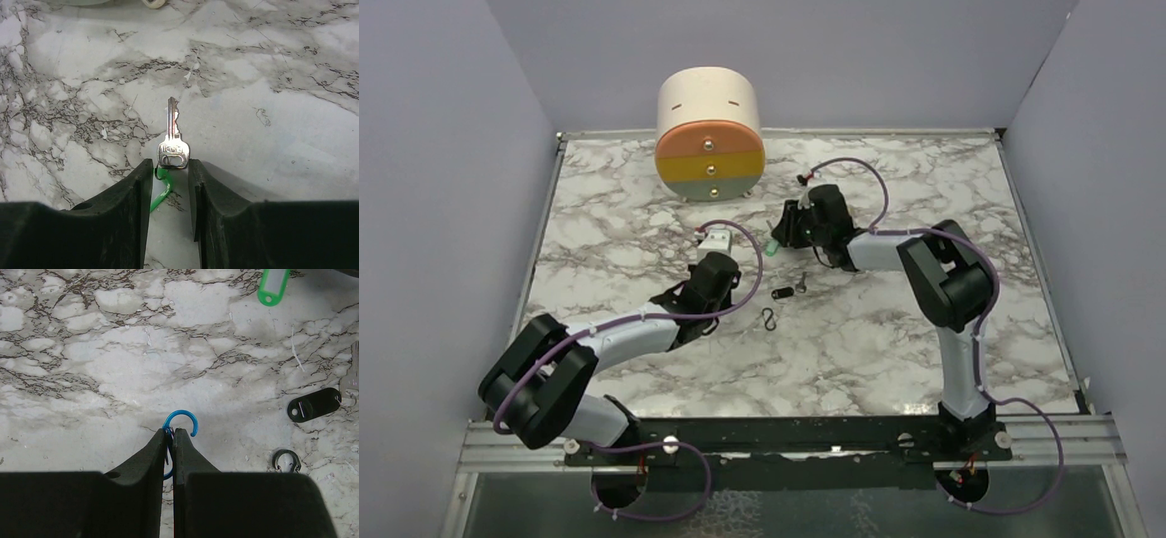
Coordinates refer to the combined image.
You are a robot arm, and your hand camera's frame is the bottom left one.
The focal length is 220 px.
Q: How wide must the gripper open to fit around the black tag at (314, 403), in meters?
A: 0.021 m
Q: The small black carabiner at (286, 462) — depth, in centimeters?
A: 18.9 cm
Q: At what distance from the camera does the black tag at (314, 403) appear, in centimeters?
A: 18.9 cm
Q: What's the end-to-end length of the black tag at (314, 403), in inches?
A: 2.0 in
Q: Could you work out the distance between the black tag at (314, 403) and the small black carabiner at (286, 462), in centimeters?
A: 5.6 cm
